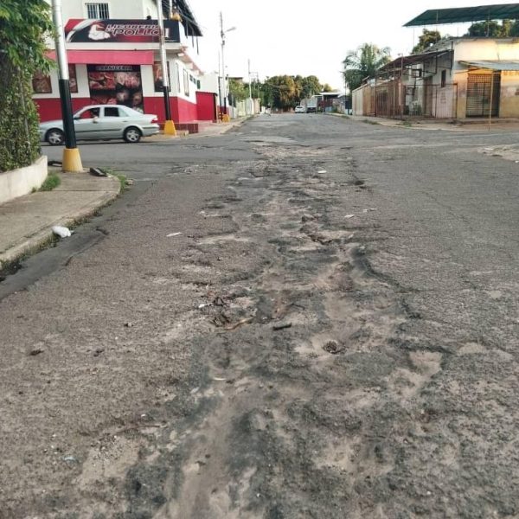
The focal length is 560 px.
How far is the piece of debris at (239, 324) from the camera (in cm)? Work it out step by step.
Edges: (225, 329), (253, 317)
Real size ≈ 19.7 cm
Size in the image = sqrt((253 - 225)^2 + (329 - 317)^2) = 30 px
Distance = focal length * real size / size in the image = 560 * 19.7 / 30 = 367.7 cm
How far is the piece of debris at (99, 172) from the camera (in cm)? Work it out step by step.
Edges: (89, 170), (107, 174)
Real size ≈ 38.7 cm
Size in the image = sqrt((107 - 89)^2 + (174 - 170)^2) = 18 px
Distance = focal length * real size / size in the image = 560 * 38.7 / 18 = 1204.0 cm
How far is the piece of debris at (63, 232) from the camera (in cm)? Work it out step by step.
Edges: (51, 228), (71, 235)
Real size ≈ 25.0 cm
Size in the image = sqrt((71 - 51)^2 + (235 - 228)^2) = 21 px
Distance = focal length * real size / size in the image = 560 * 25.0 / 21 = 666.7 cm
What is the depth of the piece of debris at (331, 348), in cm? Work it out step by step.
Edges: (322, 347), (343, 347)
Real size ≈ 12.1 cm
Size in the image = 343 - 322 = 21 px
Distance = focal length * real size / size in the image = 560 * 12.1 / 21 = 322.7 cm
